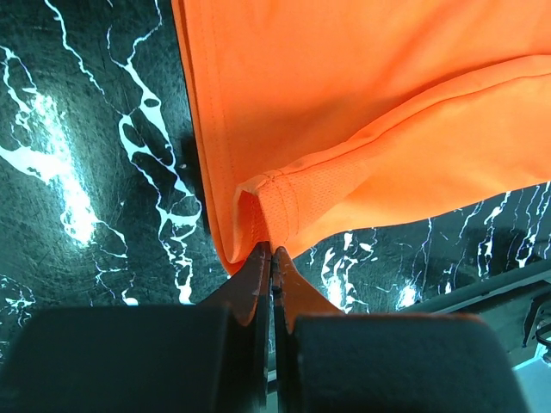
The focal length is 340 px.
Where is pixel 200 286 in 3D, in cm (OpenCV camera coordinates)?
(-5.1, 5.1, 22.4)

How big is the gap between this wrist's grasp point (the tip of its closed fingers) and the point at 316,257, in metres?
0.108

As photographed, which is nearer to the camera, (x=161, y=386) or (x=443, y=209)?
(x=161, y=386)

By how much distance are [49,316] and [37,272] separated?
18.7cm

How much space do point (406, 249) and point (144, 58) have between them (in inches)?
9.44

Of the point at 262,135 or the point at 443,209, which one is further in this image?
the point at 443,209

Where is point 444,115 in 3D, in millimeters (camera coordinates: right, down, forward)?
(117, -65, 232)

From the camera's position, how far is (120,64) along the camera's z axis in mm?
163

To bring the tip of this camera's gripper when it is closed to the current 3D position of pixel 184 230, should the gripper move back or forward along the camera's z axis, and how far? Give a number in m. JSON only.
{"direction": "forward", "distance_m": 0.057}

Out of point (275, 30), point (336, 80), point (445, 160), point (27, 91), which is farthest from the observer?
point (445, 160)

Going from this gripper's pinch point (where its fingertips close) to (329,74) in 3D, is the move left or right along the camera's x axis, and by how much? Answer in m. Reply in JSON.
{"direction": "right", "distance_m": 0.033}

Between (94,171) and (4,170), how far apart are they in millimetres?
39

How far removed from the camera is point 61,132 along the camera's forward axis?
16.4 cm

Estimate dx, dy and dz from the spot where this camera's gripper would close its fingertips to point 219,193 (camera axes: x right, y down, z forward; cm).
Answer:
(-3.2, -2.9, 4.9)

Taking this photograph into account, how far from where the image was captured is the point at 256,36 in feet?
0.580

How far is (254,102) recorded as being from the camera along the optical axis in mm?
190

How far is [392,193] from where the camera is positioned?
238mm

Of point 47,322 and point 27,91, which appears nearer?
point 47,322

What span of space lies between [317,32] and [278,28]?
0.023 metres

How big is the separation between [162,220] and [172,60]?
0.089 meters

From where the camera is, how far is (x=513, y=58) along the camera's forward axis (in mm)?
239

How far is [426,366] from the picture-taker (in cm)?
3.0

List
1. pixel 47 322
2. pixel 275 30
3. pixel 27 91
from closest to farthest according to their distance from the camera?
pixel 47 322 < pixel 27 91 < pixel 275 30

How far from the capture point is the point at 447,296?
334mm

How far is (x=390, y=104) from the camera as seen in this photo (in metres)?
0.220

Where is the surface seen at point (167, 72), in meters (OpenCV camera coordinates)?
(-0.056, -0.071, 0.172)

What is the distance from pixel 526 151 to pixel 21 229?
1.183 feet
